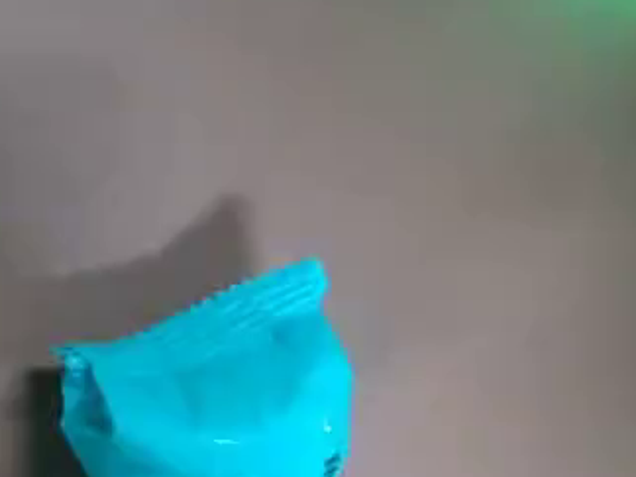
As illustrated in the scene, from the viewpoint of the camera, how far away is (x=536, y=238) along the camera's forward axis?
250 mm

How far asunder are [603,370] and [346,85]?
169 mm

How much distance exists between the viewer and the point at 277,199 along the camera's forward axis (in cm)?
17.4

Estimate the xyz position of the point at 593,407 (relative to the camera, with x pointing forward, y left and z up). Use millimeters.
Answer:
(289, -105, -65)

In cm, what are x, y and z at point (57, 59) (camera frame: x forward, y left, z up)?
(13.7, 4.6, 3.1)

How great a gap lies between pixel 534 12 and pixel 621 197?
85 millimetres

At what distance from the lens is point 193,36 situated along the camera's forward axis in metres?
0.156

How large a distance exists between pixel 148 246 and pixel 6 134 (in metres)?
0.035

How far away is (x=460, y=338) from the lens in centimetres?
22.7

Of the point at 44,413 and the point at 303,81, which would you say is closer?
the point at 44,413

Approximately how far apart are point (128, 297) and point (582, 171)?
17.4 cm

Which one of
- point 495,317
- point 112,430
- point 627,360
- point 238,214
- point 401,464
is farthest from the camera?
point 627,360

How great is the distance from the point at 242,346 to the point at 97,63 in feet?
0.192

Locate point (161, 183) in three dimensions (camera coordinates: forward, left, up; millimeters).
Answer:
(153, 31, 11)

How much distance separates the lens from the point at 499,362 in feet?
0.793

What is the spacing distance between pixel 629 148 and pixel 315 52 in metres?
0.156

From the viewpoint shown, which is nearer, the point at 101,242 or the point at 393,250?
the point at 101,242

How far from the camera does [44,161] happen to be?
0.446 feet

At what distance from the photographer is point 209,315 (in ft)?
0.437

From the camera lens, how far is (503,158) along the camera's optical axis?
0.765 feet

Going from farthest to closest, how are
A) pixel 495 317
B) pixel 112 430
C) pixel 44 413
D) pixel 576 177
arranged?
pixel 576 177 → pixel 495 317 → pixel 44 413 → pixel 112 430

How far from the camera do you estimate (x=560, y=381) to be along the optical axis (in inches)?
10.61

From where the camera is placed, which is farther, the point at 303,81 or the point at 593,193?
the point at 593,193
